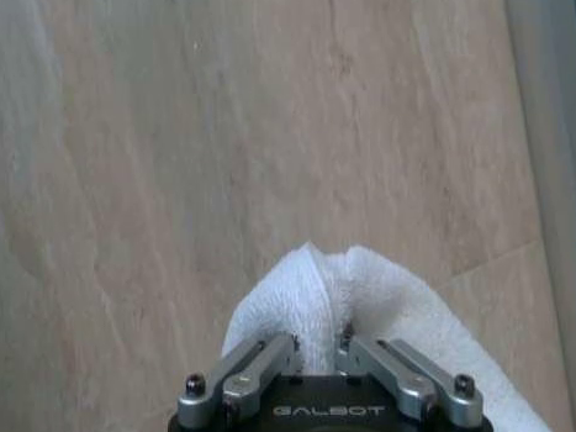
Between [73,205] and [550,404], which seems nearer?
[73,205]

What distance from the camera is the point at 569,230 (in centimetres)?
30.7

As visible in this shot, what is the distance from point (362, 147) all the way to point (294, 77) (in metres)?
0.069

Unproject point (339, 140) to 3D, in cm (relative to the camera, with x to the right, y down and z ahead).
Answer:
(4.1, -4.6, 31.9)

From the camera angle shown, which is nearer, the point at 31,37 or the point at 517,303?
the point at 31,37

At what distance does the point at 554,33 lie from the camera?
285 mm

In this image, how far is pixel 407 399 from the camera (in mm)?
127

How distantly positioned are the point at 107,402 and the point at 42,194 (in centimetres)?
13.2

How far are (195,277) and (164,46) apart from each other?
0.446 ft

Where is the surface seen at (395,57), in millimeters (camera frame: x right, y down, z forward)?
(87, -96, 317)

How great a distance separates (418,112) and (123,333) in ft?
0.891

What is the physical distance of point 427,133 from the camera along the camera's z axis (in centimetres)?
32.4

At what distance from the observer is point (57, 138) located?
0.299 m

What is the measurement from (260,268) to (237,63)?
12.3 centimetres

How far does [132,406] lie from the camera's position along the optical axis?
12.64 inches

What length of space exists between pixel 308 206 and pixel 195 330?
11.7 cm

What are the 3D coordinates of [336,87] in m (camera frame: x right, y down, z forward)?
(0.038, -0.077, 0.315)

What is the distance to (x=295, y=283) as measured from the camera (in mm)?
186

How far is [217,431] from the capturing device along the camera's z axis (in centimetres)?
12.0

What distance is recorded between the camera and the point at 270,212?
31.8 cm

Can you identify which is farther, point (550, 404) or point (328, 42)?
point (550, 404)
